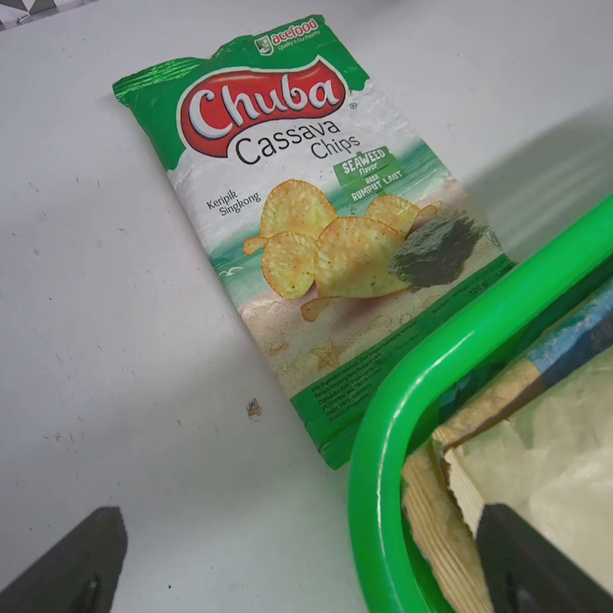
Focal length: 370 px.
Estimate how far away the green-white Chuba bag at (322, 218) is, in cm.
27.9
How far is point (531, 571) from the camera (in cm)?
7.5
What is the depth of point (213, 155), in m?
0.28
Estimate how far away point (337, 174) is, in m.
0.28
